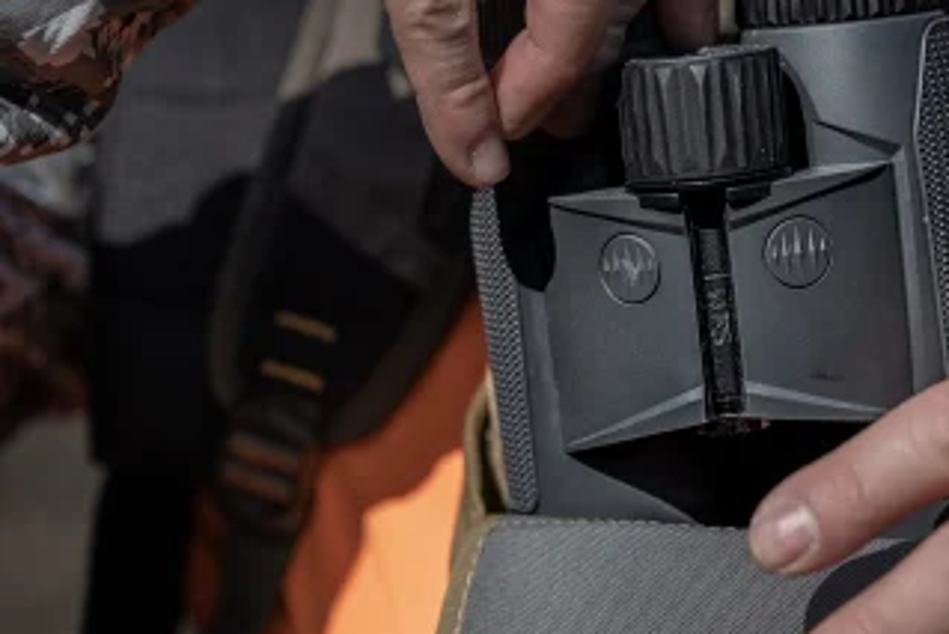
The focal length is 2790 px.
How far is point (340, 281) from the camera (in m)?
0.772
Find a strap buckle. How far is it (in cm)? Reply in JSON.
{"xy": [269, 456], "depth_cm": 77.4}
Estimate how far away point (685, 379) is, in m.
0.624
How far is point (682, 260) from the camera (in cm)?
62.5
